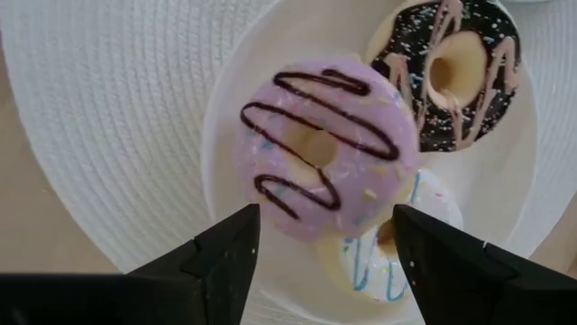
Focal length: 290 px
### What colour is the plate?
White

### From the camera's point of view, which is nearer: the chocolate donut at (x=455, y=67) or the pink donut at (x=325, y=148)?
The closer one is the pink donut.

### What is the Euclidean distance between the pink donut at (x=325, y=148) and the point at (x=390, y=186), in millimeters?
Around 29 millimeters.

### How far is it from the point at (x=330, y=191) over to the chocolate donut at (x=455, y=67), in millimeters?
Roughly 96 millimeters.

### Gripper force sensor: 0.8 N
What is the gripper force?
The gripper force is 0.8 N.

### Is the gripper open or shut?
Open

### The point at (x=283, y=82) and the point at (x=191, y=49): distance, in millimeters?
~54 millimeters

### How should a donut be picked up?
Gently, by its outer sides

